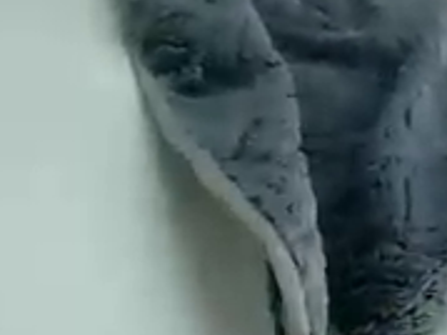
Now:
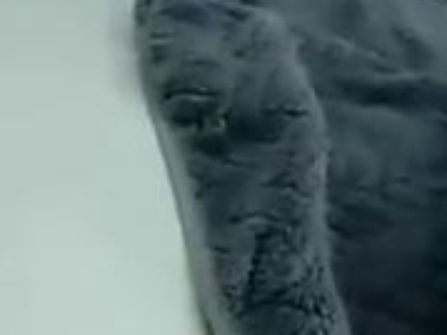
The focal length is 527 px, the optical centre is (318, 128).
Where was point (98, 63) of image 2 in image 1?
[72, 8]
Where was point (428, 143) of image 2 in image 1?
[358, 100]
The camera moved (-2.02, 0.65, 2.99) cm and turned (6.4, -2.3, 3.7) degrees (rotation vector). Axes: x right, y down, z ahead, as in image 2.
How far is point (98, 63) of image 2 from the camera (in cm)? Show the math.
Same point in image 1: (72, 8)
Lens distortion: too large to triangulate
Estimated depth ≈ 30.8 cm
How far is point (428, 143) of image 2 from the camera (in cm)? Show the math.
Same point in image 1: (358, 100)
Lens distortion: small
Without the rotation = (358, 100) rotated by (-6.4, 2.3, -3.7) degrees = (379, 156)
Disparity in x = 379 − 428 = -49 px
Pixels from centre = 379 − 318 = 61 px
Depth = (focal length × move right − pixels from centre × move ahead) / disparity = (527 × (-2.02) − 61 × 2.99) / (-49) = (-1064.54 − 182.39) / (-49) = -1246.93 / (-49) = 25.4 cm
